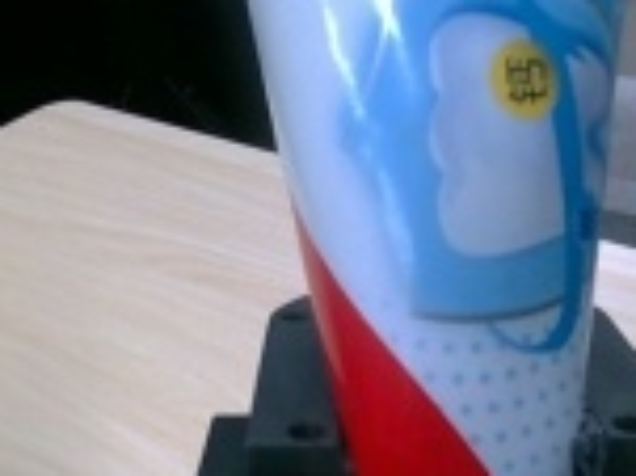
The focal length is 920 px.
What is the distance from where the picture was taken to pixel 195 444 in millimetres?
351

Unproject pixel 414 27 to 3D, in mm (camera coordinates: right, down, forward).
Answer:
(8, -16, 73)

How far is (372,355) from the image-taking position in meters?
0.08

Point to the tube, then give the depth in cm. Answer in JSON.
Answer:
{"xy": [469, 208], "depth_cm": 7.4}

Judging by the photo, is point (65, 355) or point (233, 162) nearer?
point (65, 355)

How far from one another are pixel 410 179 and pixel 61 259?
434mm

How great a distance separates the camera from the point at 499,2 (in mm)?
72

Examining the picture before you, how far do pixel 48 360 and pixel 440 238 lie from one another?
1.206ft

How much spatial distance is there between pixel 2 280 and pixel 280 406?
1.396 ft

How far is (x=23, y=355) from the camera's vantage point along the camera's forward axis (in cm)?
41.9

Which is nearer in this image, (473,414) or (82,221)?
(473,414)

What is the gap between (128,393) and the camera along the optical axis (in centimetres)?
38.3

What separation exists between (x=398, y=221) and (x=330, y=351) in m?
0.01

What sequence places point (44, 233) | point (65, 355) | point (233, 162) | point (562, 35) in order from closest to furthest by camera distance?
point (562, 35)
point (65, 355)
point (44, 233)
point (233, 162)

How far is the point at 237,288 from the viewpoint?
17.09 inches

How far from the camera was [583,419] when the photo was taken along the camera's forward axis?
8.0 centimetres

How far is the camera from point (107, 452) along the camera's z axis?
35.6cm

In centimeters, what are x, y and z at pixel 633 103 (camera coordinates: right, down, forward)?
(51.7, -21.9, 150.1)
